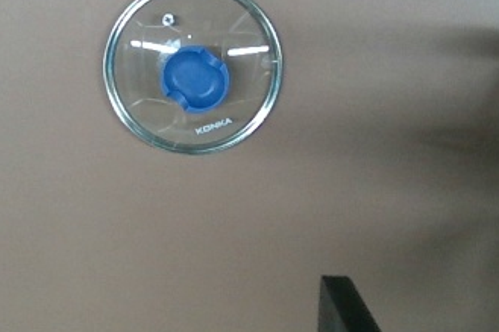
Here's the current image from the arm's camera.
### L/R offset to the blue knob from the tips, in inches?
0.8 in to the right

### tell me up or down in the wrist image to point at the blue knob
Up

